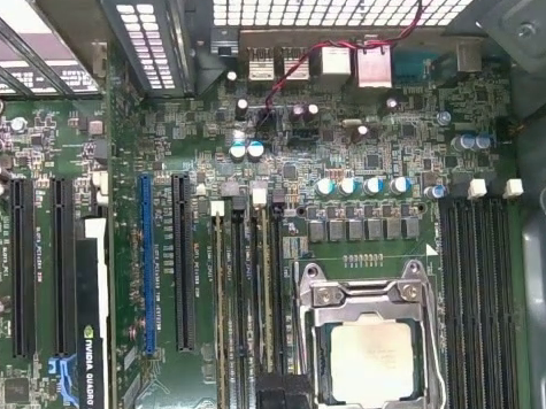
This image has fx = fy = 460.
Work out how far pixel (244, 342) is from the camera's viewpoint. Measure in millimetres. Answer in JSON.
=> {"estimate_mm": 235}
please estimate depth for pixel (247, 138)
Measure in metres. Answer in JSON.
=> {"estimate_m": 0.246}
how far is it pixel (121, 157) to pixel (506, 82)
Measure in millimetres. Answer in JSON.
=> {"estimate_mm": 218}
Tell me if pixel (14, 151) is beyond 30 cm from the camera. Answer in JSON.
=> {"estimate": false}
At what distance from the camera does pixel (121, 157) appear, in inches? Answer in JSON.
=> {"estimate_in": 7.1}
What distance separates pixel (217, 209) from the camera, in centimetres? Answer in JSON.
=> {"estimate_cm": 22.1}
